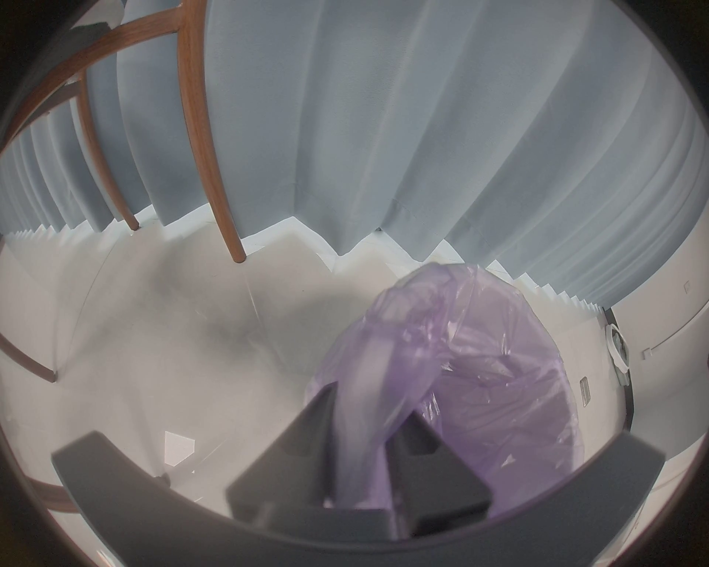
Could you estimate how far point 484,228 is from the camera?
0.38 m

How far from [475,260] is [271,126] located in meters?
0.50

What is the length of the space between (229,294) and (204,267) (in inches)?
3.50

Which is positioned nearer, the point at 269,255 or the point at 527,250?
the point at 269,255

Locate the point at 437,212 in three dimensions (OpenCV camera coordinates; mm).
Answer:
(148, -129, 314)

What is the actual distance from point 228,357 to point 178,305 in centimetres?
14.0

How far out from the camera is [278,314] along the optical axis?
1.030 feet

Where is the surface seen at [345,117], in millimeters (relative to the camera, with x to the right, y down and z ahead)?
(-11, -210, 193)

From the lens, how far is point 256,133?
206 millimetres

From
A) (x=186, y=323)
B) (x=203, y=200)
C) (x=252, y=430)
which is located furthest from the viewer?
(x=203, y=200)

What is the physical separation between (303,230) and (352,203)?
189 mm

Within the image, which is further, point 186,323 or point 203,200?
point 203,200

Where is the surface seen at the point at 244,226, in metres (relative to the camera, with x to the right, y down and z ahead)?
(-0.206, -0.107, 0.319)

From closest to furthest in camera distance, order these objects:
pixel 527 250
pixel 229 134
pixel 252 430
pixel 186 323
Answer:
pixel 229 134
pixel 252 430
pixel 186 323
pixel 527 250

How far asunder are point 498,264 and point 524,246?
112 mm

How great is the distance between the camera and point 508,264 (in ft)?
1.64

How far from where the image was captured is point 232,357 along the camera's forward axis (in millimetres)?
256

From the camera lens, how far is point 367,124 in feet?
0.60

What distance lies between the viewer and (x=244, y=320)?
0.956 feet

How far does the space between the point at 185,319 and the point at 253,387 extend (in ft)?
0.56

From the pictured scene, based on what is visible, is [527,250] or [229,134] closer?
[229,134]

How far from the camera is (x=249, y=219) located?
0.32 m

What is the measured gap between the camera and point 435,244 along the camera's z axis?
370 mm
